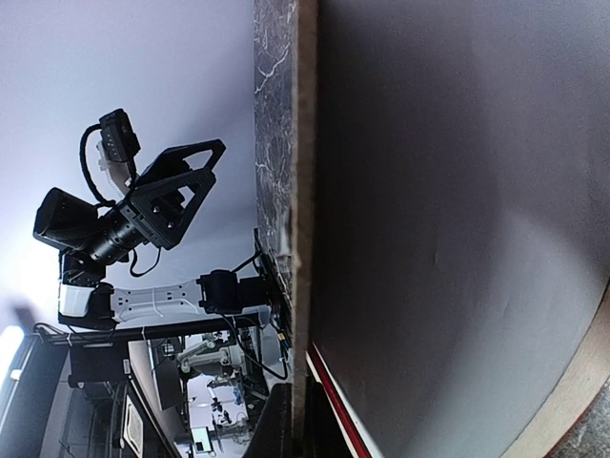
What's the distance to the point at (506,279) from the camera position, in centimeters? I'd say 12.6 centimeters.
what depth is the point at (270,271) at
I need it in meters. Its depth is about 0.683 meters.
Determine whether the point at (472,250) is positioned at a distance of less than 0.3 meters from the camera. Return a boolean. true
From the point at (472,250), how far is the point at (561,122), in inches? About 3.0 inches.
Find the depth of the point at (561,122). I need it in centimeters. About 8.8 centimeters from the camera.
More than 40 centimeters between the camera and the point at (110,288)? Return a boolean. true
